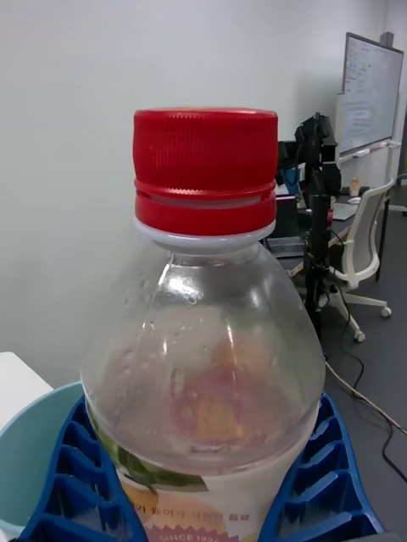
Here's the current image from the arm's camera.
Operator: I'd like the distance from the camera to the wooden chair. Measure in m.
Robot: There isn't a wooden chair in this view.
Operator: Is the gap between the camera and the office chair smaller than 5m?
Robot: Yes.
